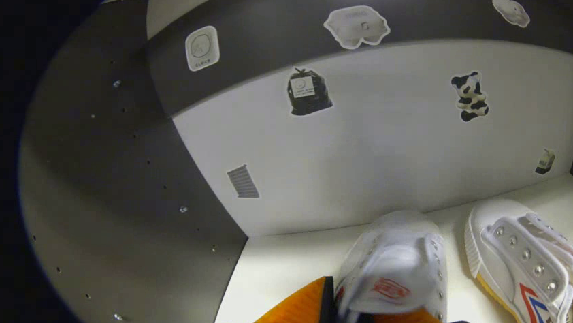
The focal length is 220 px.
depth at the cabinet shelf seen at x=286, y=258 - 22.7 centimetres.
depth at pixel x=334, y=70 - 15.0 centimetres.
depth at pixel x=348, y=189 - 20.5 centimetres.
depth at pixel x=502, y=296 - 6.0 centimetres.
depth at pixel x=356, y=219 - 22.5 centimetres.
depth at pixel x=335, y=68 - 14.9 centimetres.
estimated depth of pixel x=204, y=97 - 18.7 centimetres.
